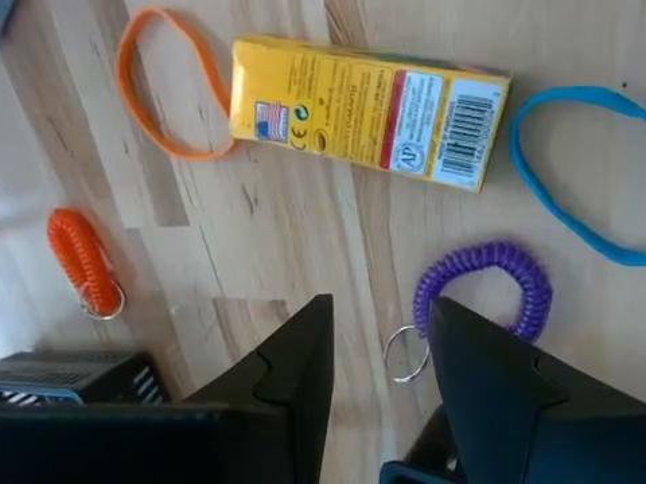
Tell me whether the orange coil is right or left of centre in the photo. left
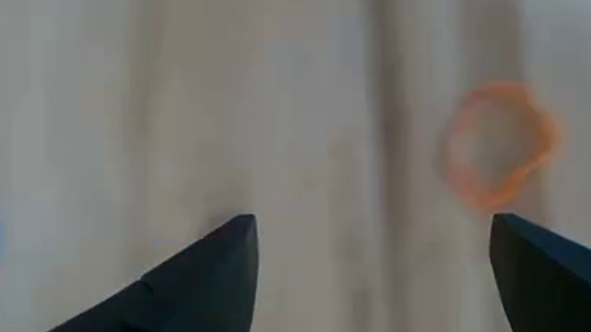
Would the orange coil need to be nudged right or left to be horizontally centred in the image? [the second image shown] left
